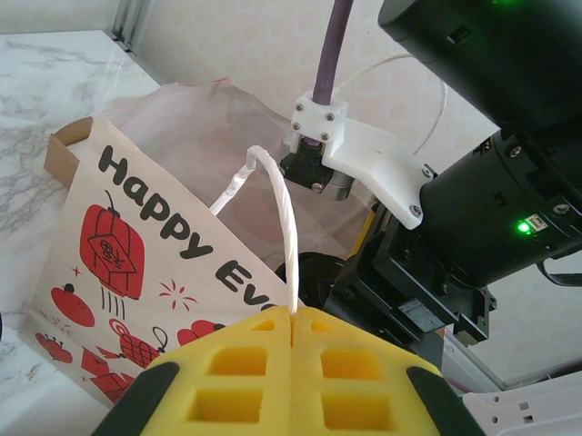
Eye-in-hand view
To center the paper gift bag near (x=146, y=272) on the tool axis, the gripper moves 8 centimeters left and 5 centimeters down.
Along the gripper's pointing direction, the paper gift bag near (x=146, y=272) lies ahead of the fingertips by 8 centimeters.
